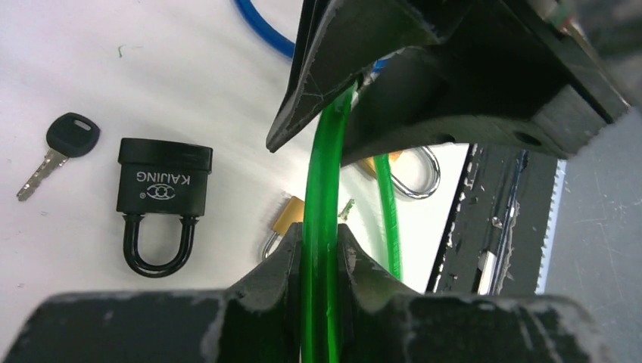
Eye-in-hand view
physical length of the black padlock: 8.7 cm.
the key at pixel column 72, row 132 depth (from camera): 21.3 cm.
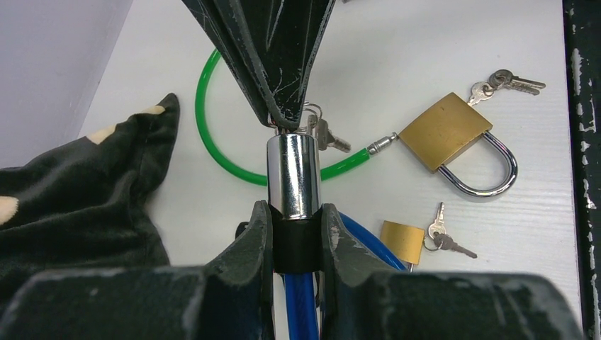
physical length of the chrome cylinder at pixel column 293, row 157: 3.7 cm.
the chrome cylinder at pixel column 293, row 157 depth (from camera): 13.1 cm.
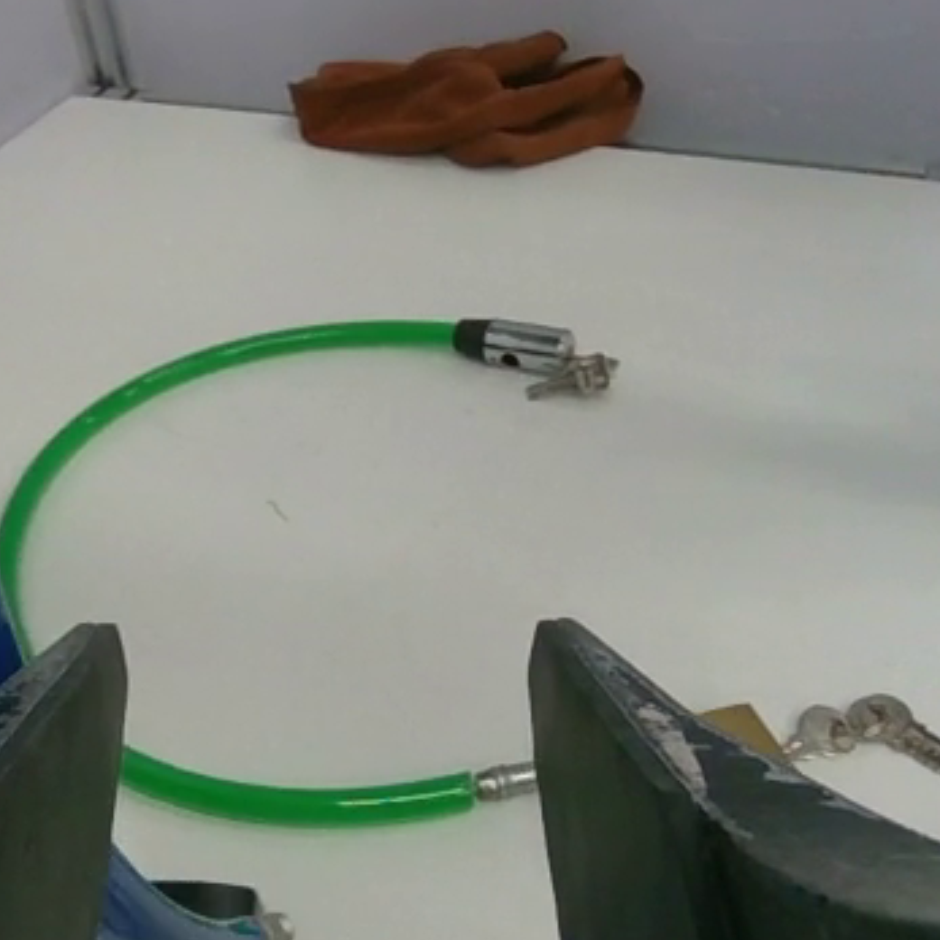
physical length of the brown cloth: 22.7 cm.
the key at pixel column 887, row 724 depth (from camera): 39.9 cm.
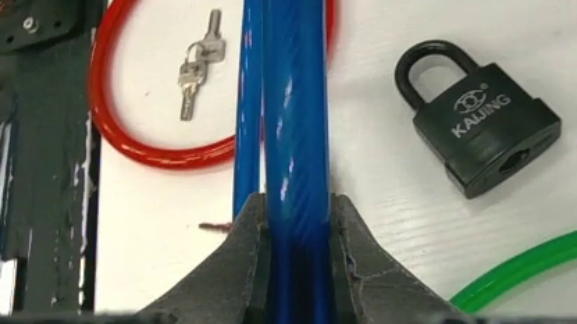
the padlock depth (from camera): 28.5 cm.
